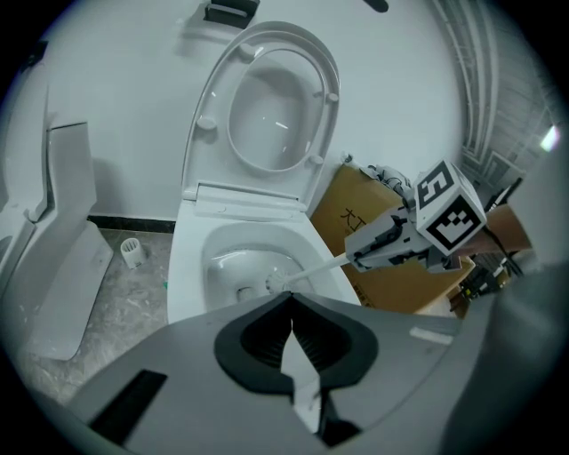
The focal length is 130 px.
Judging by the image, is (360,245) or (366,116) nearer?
(360,245)

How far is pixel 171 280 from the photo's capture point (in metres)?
0.15

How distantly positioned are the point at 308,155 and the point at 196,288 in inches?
16.18

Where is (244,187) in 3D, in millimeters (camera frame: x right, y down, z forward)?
(-111, -105, 346)

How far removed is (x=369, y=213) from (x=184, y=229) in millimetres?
702

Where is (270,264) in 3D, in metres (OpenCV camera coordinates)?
(-0.051, 0.125, 0.434)

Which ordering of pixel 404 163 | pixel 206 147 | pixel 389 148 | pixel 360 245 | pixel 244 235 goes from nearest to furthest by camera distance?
pixel 360 245 → pixel 206 147 → pixel 244 235 → pixel 389 148 → pixel 404 163

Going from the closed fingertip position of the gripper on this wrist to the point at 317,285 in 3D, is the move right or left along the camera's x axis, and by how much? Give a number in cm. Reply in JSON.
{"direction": "right", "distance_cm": 7.3}

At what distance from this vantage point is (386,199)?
51.0 cm

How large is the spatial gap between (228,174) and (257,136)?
13.6 centimetres

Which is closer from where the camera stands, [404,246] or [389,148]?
[404,246]

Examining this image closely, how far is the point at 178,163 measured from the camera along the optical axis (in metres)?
0.46

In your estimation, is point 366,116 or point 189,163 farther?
point 366,116

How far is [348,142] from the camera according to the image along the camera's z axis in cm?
64.6

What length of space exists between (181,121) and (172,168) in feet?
0.68

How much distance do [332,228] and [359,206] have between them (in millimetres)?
212

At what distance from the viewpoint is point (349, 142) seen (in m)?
0.65

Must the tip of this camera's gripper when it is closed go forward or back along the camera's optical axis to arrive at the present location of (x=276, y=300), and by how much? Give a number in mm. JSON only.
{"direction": "back", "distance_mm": 19}

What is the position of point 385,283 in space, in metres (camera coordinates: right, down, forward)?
(0.437, 0.248, 0.486)

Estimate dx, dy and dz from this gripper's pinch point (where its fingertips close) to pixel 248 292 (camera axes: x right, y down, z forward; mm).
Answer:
(-142, 183, 332)

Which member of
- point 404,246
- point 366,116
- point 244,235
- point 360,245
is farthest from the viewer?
point 366,116

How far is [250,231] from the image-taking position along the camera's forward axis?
0.35 meters

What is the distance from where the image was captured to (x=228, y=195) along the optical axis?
1.060 ft

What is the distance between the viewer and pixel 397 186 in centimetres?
47.8

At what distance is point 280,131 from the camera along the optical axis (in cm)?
34.5

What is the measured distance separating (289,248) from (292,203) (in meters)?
0.14

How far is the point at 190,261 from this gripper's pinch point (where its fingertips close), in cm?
18.0
